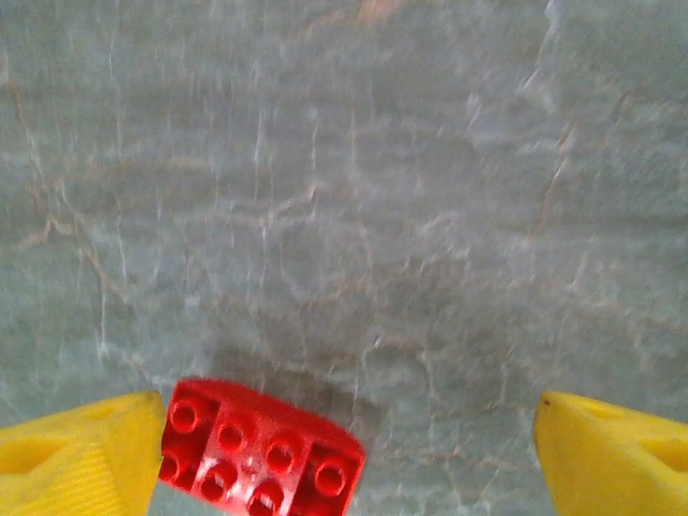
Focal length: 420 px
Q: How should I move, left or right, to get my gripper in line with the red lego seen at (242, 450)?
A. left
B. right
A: A
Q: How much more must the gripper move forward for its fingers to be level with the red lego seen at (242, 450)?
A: 2.0 cm
